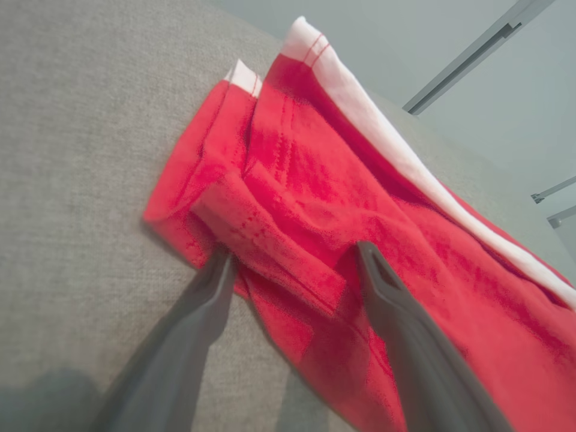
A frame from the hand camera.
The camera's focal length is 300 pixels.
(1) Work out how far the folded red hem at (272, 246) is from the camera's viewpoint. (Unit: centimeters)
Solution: 9.5 cm, roughly.
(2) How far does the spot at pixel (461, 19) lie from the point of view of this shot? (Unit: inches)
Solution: Around 20.3 in.
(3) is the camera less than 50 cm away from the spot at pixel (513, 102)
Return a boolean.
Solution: False
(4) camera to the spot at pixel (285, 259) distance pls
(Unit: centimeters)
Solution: It's 9.6 cm away.
